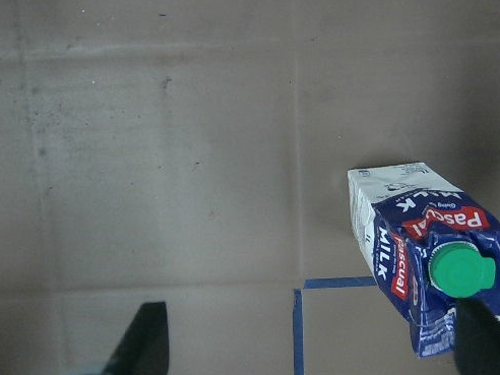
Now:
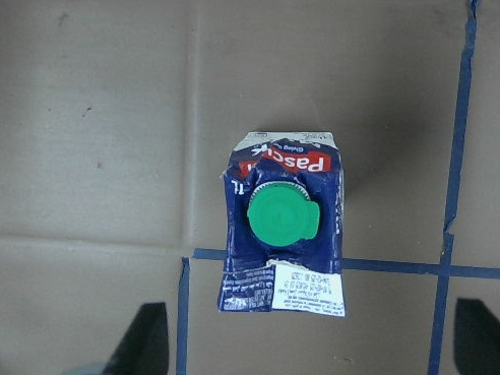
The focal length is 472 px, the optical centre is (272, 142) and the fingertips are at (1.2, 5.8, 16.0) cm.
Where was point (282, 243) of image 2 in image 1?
[466, 294]
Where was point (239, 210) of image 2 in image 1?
[424, 271]
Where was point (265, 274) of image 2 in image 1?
[446, 320]
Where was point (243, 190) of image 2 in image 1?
[426, 254]
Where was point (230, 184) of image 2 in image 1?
[413, 249]
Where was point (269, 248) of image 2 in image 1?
[449, 299]
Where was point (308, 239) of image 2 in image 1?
[486, 288]
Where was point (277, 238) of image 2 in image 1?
[461, 291]
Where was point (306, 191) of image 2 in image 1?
[476, 247]
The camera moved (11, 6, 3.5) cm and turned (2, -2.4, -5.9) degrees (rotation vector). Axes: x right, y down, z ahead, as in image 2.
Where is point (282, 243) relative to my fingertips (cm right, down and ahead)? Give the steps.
Match in image 1: (466, 294)
Lens distortion: small
Without the rotation = (466, 294) rotated by (-2, 2.4, 5.9) degrees = (474, 336)
Disparity in x = 474 − 282 = 192 px
Pixels from centre = 474 − 272 = 202 px
Depth = (focal length × move right − pixels from centre × move ahead) / disparity = (472 × 11 − 202 × 3.5) / 192 = (5192 − 707) / 192 = 4485 / 192 = 23.4 cm
Right of the camera = (x − centre x) × depth / focal length = (282 − 272) × 23.4 / 472 = 0.5 cm
Down from the camera = (y − centre y) × depth / focal length = (243 − 142) × 23.4 / 472 = 5.0 cm
From the fingertips = (right, down, depth) − fingertips = (0.5, 5.0, 23.4) − (1.2, 5.8, 16.0) = (-0.7, -0.8, 7.4) cm
Between the fingers? no
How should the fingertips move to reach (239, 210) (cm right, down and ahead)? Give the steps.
Match in image 1: (424, 271)
Lens distortion: small
Without the rotation = (424, 271) rotated by (-2, 2.4, 5.9) degrees = (433, 307)
Disparity in x = 433 − 239 = 194 px
Pixels from centre = 433 − 272 = 161 px
Depth = (focal length × move right − pixels from centre × move ahead) / disparity = (472 × 11 − 161 × 3.5) / 194 = (5192 − 563.5) / 194 = 4628.5 / 194 = 23.9 cm
Right of the camera = (x − centre x) × depth / focal length = (239 − 272) × 23.9 / 472 = -1.7 cm
Down from the camera = (y − centre y) × depth / focal length = (210 − 142) × 23.9 / 472 = 3.4 cm
From the fingertips = (right, down, depth) − fingertips = (-1.7, 3.4, 23.9) − (1.2, 5.8, 16.0) = (-2.9, -2.4, 7.9) cm
Between the fingers? no
